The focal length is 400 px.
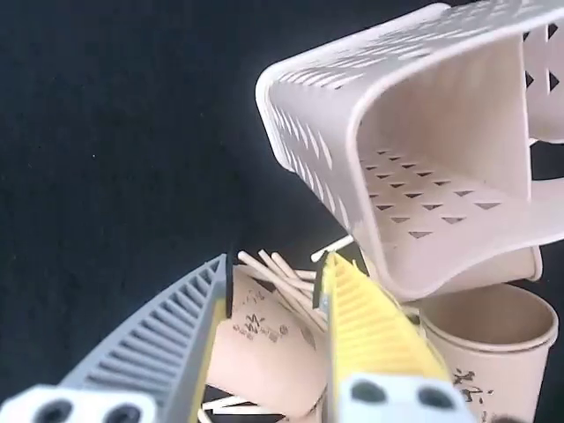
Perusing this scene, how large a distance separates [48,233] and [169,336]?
0.223m

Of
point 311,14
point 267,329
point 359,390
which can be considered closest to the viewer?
point 359,390

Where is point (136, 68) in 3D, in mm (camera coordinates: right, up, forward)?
(-94, 95, 277)

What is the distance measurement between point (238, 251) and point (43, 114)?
16.2 cm

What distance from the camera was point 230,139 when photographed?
0.923 feet

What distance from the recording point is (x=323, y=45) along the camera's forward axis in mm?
282

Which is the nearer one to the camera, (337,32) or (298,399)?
(298,399)

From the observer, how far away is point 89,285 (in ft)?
0.905

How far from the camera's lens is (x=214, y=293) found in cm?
11.2

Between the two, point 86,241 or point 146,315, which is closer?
point 146,315

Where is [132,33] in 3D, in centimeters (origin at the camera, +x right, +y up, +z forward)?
(-9.6, 11.8, 27.6)

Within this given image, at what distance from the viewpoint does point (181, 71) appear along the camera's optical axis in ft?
0.912

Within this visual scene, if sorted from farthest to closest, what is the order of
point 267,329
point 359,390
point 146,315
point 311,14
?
point 311,14
point 267,329
point 146,315
point 359,390

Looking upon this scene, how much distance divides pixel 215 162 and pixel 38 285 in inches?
5.76

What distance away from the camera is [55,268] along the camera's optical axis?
0.902ft

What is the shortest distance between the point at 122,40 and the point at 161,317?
239 millimetres

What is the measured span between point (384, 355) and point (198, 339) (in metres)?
0.043

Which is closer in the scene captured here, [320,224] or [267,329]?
[267,329]

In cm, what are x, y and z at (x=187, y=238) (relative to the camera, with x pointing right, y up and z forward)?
(-5.9, -2.2, 28.0)

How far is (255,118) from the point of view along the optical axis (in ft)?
0.926

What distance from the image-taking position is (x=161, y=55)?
277mm

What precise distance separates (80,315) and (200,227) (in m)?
0.101

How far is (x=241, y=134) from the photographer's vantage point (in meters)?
0.282
